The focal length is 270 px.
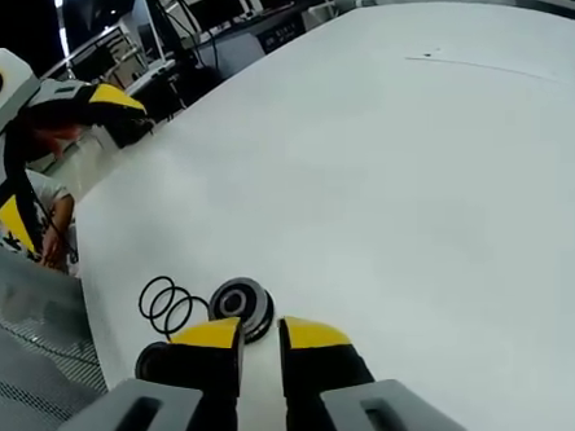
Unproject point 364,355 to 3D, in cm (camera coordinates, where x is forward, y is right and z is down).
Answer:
(13.5, 4.4, 7.7)

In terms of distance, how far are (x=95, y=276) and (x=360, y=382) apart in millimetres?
325

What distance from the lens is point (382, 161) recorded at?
232 millimetres

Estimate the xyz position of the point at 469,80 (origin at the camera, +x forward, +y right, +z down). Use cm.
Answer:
(26.3, 23.9, -16.1)

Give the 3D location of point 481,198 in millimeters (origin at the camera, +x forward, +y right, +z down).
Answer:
(166, 144, -8)

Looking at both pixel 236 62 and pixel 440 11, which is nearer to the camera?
pixel 440 11

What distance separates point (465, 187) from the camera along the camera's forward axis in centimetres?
17.8

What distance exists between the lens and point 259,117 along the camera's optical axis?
0.387 meters

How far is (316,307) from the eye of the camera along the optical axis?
0.545 ft

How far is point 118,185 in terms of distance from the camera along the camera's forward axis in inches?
17.00

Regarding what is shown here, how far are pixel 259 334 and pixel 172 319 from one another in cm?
8.1

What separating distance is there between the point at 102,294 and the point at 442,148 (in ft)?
1.209

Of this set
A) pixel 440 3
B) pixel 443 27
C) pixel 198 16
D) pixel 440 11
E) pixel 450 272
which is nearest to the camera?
pixel 450 272

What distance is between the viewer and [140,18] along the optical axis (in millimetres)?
589

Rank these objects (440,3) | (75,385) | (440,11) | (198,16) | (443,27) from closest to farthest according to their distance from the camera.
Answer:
(75,385)
(443,27)
(440,11)
(440,3)
(198,16)

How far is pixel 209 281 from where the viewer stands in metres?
0.210

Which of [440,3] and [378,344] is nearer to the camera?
[378,344]

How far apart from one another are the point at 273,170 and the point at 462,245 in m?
0.195

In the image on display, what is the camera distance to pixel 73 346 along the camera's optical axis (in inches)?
8.28

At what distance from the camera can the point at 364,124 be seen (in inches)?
10.96

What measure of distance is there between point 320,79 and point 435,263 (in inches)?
14.22

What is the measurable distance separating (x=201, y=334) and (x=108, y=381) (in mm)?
173

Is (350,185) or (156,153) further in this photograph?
(156,153)
